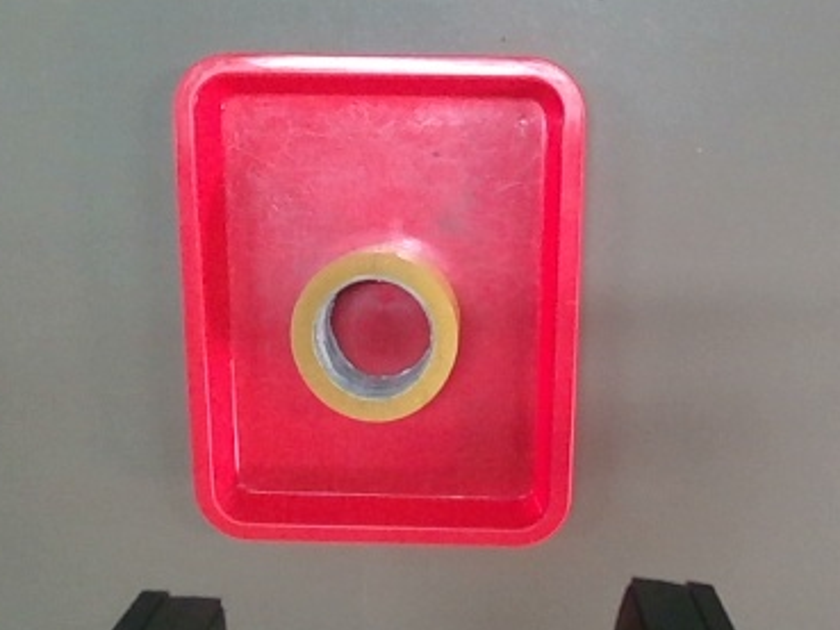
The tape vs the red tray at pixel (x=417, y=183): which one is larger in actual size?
The red tray.

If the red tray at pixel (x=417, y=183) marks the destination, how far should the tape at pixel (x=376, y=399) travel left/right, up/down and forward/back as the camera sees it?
Right 3 centimetres / up 15 centimetres / forward 1 centimetre.

